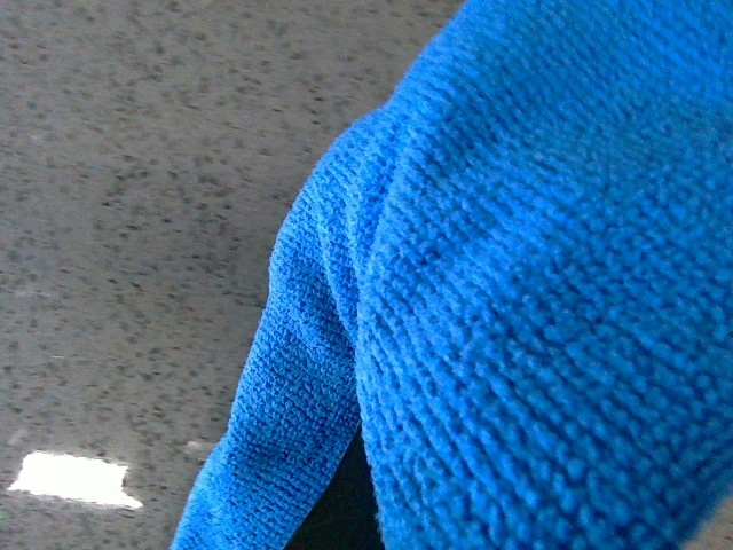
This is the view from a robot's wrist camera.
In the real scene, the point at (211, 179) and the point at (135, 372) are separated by 2.7 inches, point to point.
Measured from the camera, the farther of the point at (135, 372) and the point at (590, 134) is the point at (135, 372).
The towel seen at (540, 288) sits 2.4 inches from the camera.
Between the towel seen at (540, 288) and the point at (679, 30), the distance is 2.2 inches.
